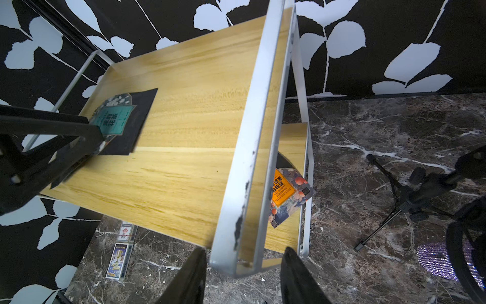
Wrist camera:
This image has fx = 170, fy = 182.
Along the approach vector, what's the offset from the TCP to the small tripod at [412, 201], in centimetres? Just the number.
14.8
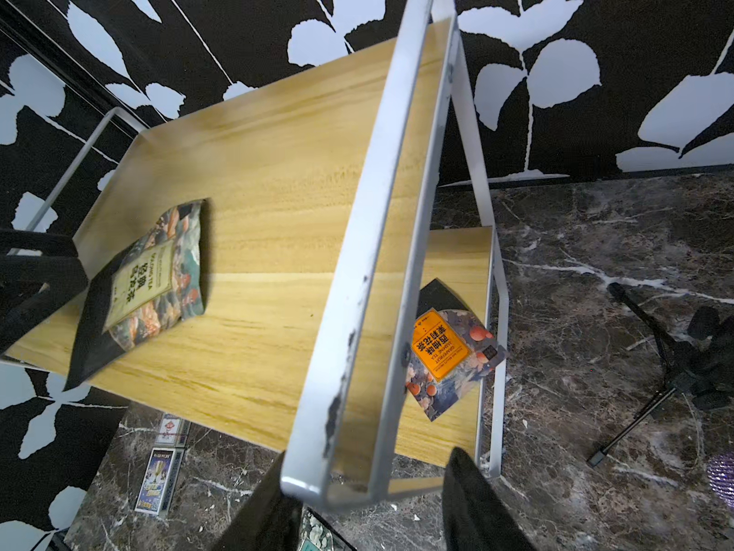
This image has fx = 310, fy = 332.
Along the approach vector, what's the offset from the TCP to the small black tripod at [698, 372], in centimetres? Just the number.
13.5
